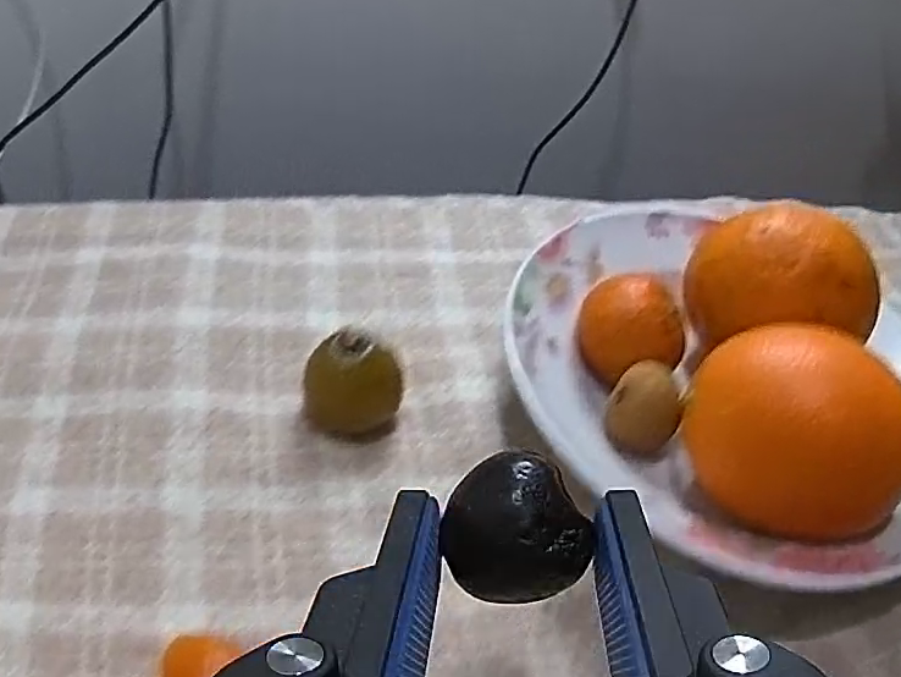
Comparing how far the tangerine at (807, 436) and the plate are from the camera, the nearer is the tangerine.
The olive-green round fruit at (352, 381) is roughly 1.2 inches across.
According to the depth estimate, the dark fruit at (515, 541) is 4.5 inches from the camera.
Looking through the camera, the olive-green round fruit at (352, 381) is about 8.6 inches away.
